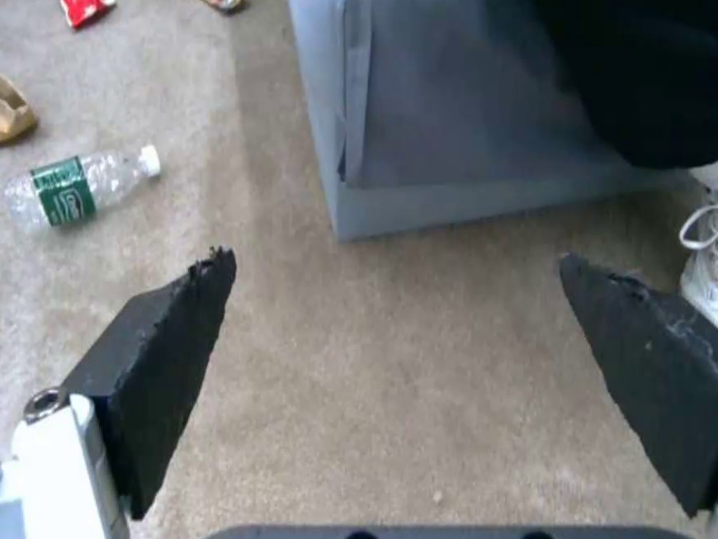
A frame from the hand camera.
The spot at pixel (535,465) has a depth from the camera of 41.7 centimetres.
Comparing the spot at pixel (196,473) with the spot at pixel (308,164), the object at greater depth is the spot at pixel (308,164).
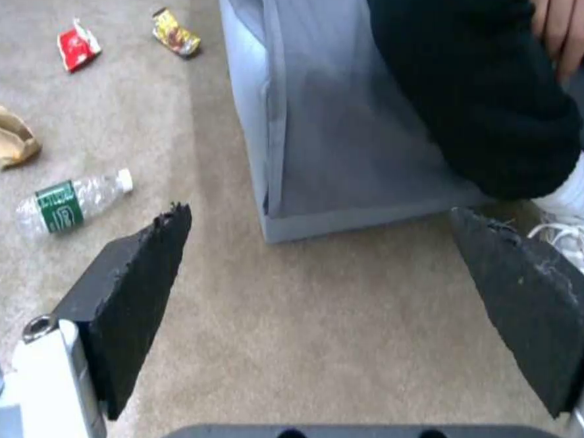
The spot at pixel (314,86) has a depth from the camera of 35.5 centimetres.
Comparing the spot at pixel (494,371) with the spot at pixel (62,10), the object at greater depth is the spot at pixel (62,10).
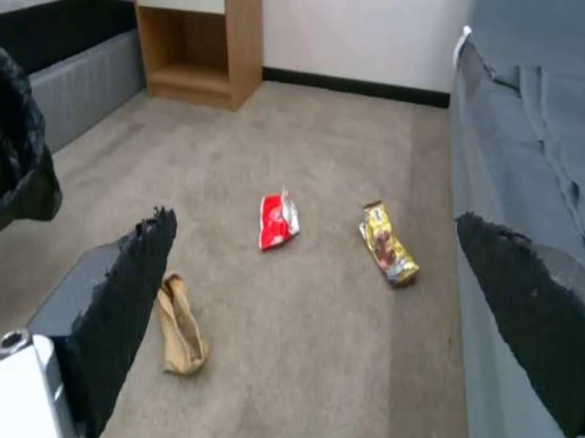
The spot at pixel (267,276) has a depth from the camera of 78.8 centimetres.
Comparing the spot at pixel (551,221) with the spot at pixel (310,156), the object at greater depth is the spot at pixel (310,156).
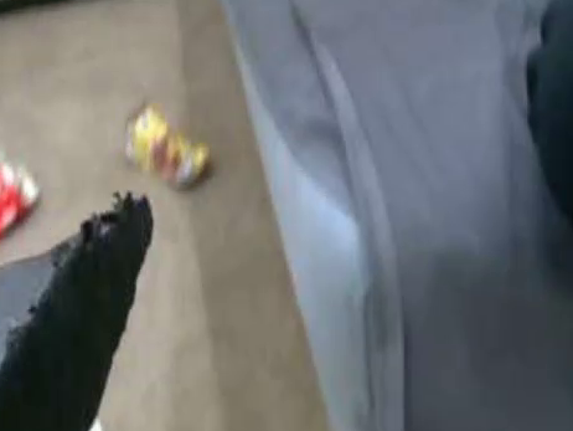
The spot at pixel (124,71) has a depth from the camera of 140.6 centimetres.
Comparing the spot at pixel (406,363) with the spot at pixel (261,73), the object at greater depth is the spot at pixel (261,73).
